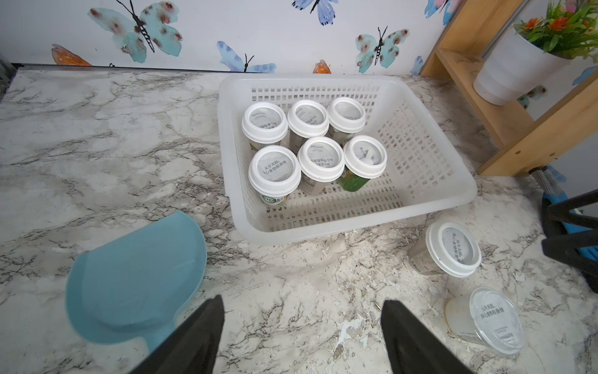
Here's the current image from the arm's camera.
The distance from the fingertips to the flat-lidded cup at (320,156) is 237 mm.
Moving straight along its axis, the tool tip reaches the level of the blue dustpan at (135,279) after 126 mm.
Relative to the end effector, the blue dustpan at (135,279) falls on the left.
